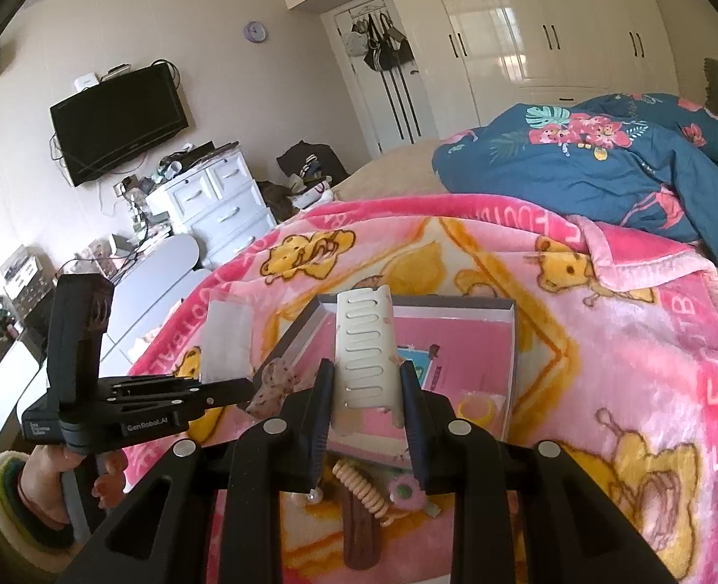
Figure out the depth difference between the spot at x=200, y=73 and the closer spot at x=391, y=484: About 48.1 in
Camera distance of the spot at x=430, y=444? About 2.8 in
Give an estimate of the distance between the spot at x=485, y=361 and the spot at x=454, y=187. About 20.0 in
